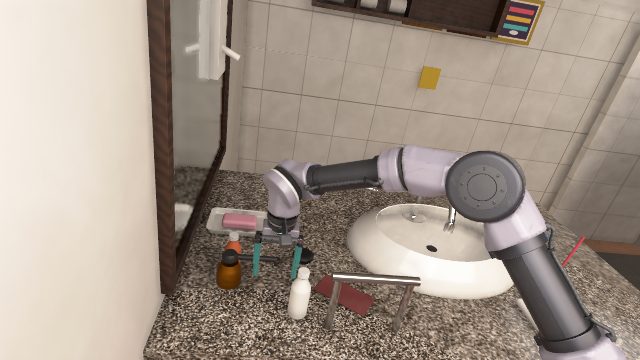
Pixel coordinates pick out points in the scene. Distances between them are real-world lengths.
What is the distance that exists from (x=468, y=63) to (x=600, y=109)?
4.244 feet

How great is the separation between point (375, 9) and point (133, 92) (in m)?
2.241

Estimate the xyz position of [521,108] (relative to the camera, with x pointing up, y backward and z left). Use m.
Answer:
(0.594, -3.071, -1.675)

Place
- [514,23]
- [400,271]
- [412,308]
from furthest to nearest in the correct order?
[514,23], [400,271], [412,308]

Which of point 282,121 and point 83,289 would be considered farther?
point 282,121

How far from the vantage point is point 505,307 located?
1249 mm

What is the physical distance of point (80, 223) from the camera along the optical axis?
20.70 inches

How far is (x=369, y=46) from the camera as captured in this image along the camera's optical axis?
2.745 meters

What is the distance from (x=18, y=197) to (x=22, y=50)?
15.0 centimetres

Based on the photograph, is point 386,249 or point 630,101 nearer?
point 386,249

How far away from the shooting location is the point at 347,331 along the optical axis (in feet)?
3.459

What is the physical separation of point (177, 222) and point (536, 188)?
3.421 metres

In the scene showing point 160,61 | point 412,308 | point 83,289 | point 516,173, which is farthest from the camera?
point 412,308

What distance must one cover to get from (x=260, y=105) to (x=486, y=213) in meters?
2.529

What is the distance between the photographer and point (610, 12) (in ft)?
9.082

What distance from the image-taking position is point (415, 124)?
10.049 feet

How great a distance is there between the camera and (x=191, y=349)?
927mm

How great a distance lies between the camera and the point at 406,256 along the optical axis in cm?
127.1

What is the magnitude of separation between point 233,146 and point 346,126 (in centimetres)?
94.9

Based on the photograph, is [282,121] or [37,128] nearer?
[37,128]

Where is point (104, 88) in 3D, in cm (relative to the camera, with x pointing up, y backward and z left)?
(13.8, -55.6, 32.4)

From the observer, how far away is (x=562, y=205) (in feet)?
11.075

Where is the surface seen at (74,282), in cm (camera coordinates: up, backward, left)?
(-14.6, -52.6, 35.0)
